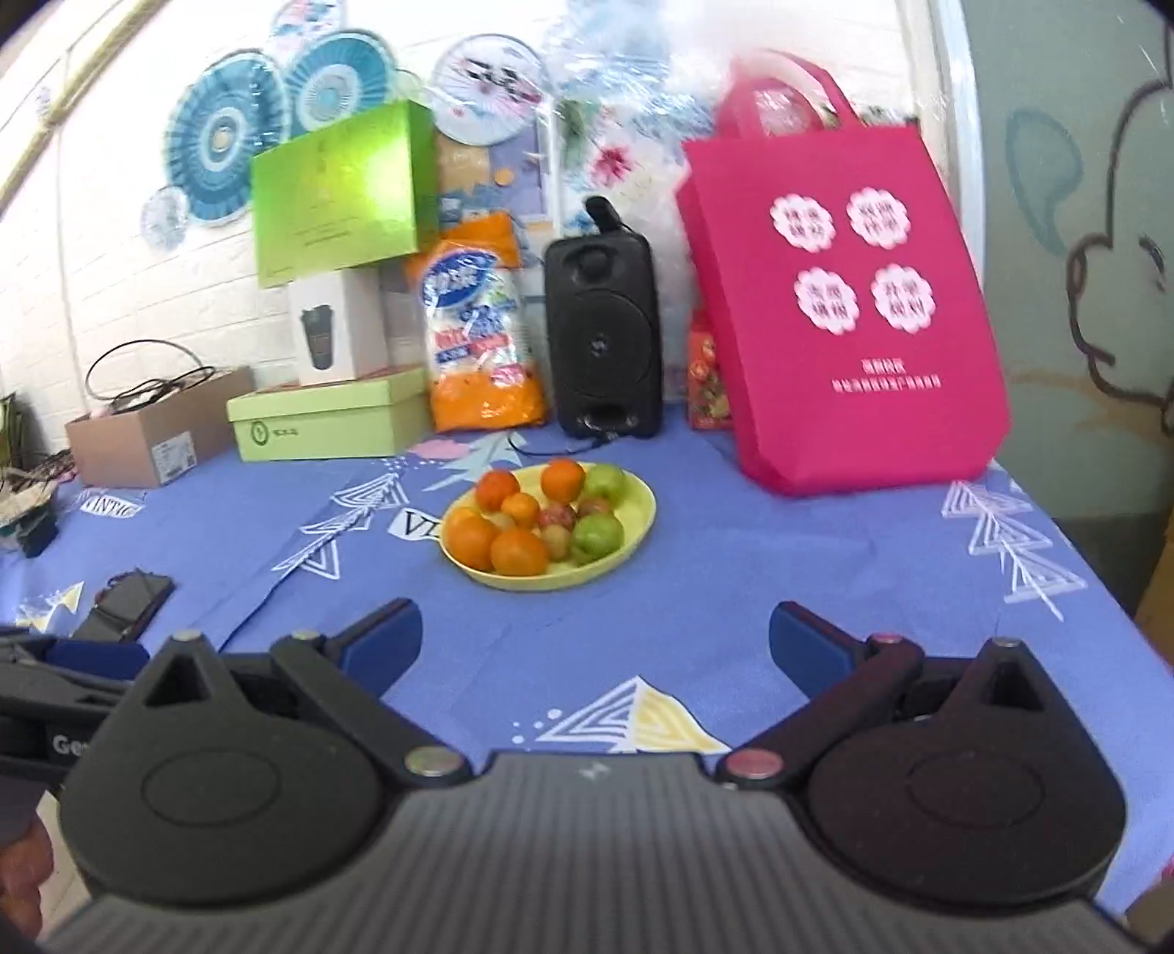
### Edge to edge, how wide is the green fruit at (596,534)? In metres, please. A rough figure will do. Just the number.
0.04

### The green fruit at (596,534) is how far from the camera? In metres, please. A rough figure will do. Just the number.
0.39

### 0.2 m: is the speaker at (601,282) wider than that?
no

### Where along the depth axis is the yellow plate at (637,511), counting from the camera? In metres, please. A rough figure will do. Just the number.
0.46

